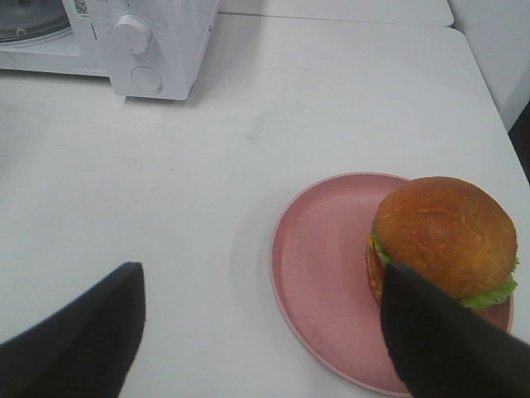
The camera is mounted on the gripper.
The separation between the fingertips and the round pink plate at (324, 274) measures 27 cm.
The separation between the fingertips and the burger at (444, 232) measures 22 cm.
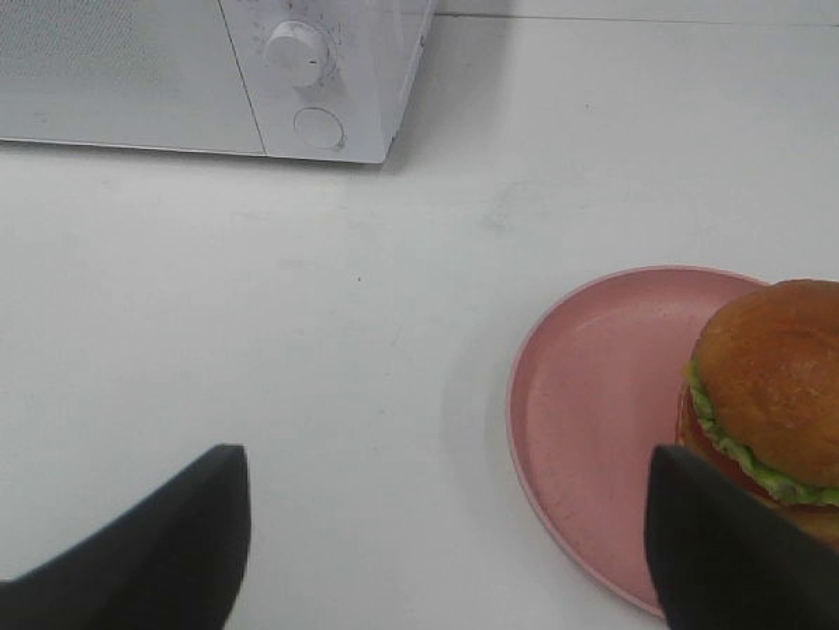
The separation between the fingertips and the pink plate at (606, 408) measures 29 cm.
